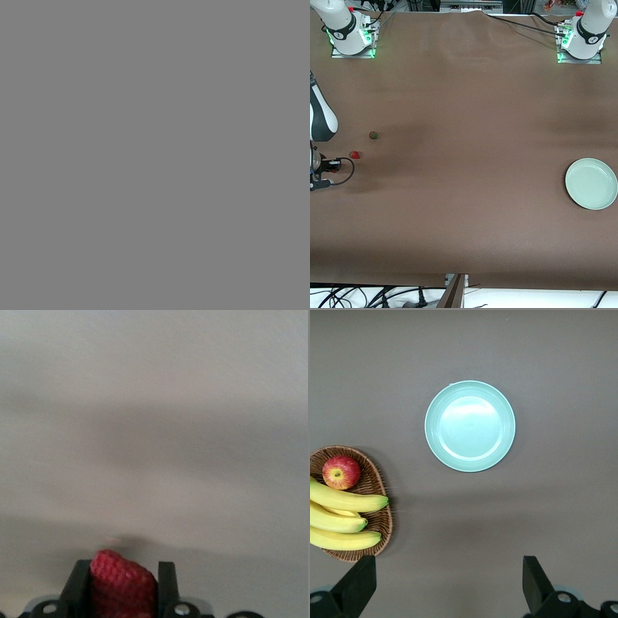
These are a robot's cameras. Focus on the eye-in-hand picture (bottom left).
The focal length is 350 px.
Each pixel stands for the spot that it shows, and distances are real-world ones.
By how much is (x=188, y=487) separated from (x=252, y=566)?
57 mm

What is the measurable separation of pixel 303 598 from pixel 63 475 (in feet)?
0.479

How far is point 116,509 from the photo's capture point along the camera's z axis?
178 mm

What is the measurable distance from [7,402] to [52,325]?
41mm

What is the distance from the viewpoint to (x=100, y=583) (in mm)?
146

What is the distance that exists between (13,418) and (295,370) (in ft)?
0.435

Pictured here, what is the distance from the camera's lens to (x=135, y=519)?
180 millimetres

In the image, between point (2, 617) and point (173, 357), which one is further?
point (173, 357)

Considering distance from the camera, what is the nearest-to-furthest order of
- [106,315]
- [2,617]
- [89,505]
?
[2,617] < [106,315] < [89,505]

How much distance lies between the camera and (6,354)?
0.156 metres

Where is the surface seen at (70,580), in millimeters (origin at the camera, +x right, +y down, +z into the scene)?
(-33, 46, 141)

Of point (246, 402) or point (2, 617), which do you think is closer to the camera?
point (2, 617)

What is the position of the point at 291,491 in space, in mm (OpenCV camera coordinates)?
(69, 14, 179)

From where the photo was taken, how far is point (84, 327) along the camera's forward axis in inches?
6.05

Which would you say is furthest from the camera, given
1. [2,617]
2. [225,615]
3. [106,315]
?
[225,615]

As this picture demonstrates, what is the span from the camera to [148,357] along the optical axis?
0.158 metres

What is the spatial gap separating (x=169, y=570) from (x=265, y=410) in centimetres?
8.6

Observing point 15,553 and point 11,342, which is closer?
point 11,342

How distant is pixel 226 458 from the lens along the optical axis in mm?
173

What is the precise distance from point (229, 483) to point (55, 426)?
89mm

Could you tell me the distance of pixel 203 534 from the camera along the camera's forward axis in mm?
184

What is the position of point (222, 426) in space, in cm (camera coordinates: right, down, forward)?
(3.3, -1.8, 16.8)

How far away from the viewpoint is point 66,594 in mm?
130
